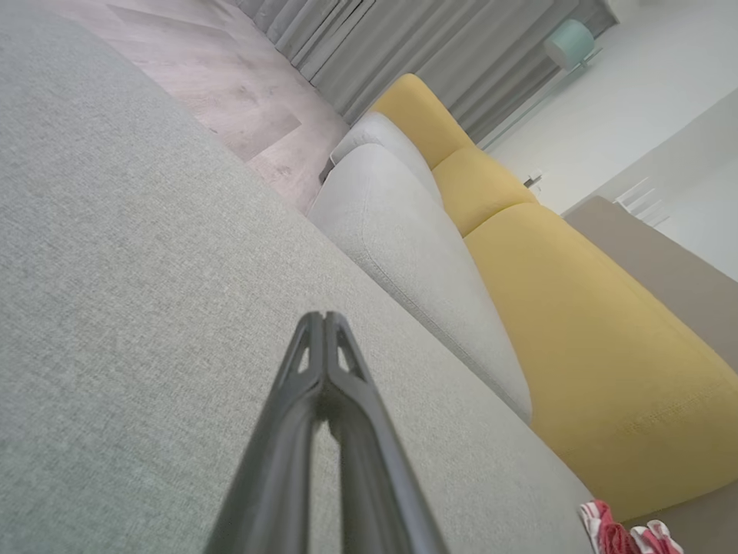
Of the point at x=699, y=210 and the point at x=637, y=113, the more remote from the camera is the point at x=637, y=113.
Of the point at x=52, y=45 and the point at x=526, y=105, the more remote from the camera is the point at x=526, y=105.
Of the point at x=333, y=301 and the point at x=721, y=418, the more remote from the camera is the point at x=721, y=418.
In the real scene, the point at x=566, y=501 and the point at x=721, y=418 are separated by 47.3 centimeters, point to point.
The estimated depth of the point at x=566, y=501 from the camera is 46.3 centimeters.
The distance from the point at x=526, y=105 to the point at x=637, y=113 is 137.4 centimeters.
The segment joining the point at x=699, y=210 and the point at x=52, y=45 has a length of 218.2 centimeters.
